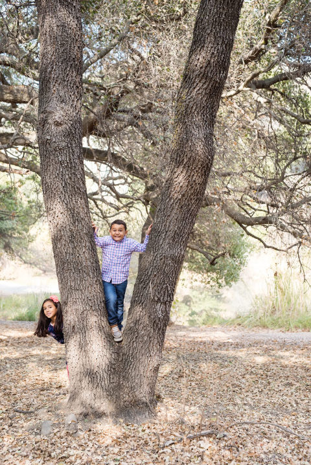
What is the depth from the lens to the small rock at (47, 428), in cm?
300.2
